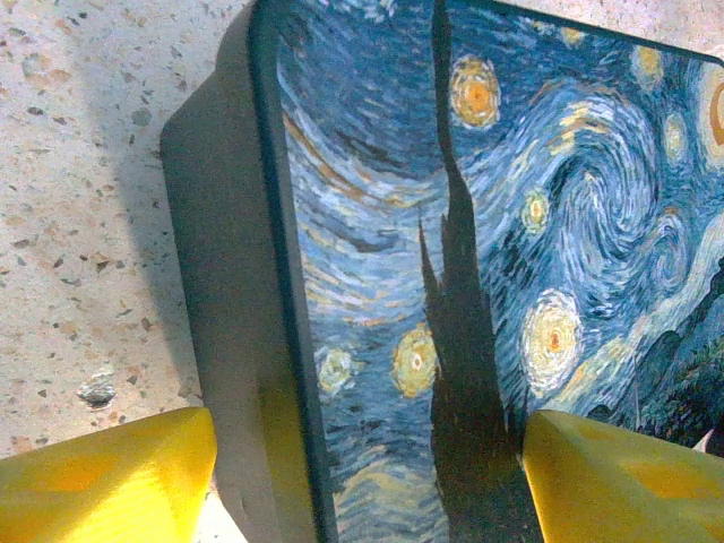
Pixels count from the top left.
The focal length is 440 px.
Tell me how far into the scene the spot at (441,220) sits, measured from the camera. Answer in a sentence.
The distance between the lens and the spot at (441,220) is 7.7cm.
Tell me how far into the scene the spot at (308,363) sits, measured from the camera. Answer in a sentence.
The distance between the lens and the spot at (308,363) is 6.4cm.
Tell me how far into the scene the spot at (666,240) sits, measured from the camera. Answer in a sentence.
The distance between the lens and the spot at (666,240) is 12.4cm.
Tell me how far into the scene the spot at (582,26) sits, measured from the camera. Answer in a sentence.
The distance between the lens and the spot at (582,26) is 9.4cm.
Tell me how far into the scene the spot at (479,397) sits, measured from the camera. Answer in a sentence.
The distance between the lens and the spot at (479,397) is 8.5cm.
